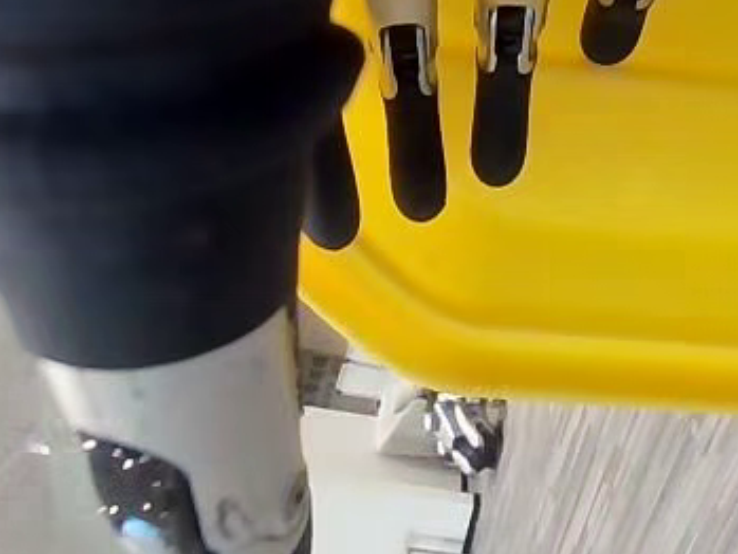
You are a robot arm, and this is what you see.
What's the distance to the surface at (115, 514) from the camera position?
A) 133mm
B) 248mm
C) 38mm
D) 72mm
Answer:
D)
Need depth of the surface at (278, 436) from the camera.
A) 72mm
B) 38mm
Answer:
A)
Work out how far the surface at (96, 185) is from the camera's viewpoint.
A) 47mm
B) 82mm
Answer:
A)
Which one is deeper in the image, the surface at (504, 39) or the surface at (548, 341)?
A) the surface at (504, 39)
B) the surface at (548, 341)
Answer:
B)
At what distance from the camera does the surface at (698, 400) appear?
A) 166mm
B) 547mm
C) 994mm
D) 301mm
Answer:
A)
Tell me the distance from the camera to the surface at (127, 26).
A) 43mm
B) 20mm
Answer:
A)
